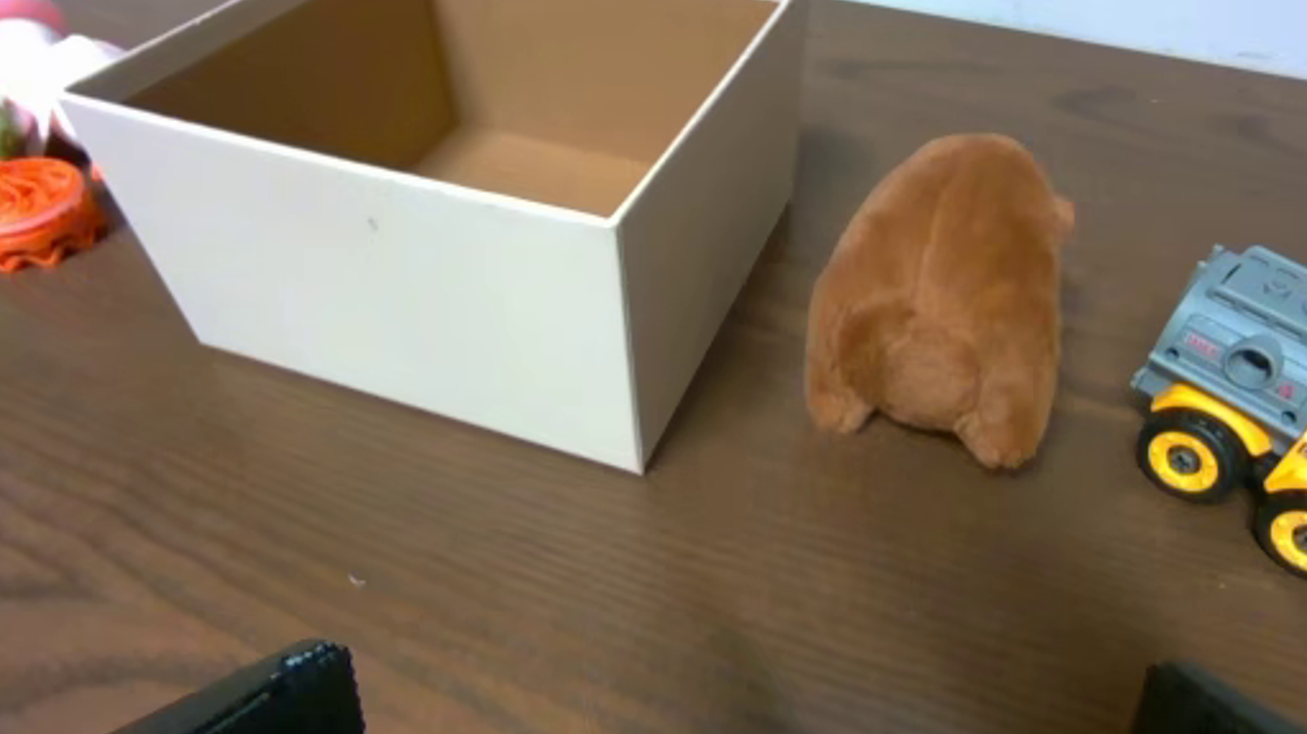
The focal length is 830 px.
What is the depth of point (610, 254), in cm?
21.3
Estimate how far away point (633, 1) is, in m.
0.354
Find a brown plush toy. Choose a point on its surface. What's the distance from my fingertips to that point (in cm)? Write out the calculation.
Where the fingertips would meet: pixel (737, 718), depth: about 9.5 cm
Brown plush toy: pixel (937, 287), depth: about 25.0 cm
Forward = object depth - fingertip depth = 25.0 - 9.5 = 15.5 cm
Right of the fingertips: about 6.0 cm
Down from the fingertips: about -7.3 cm
Straight-line distance = sqrt(forward^2 + right^2 + down^2) = sqrt(15.5^2 + 6.0^2 + (-7.3)^2) = 18.2 cm
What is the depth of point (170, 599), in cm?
24.9
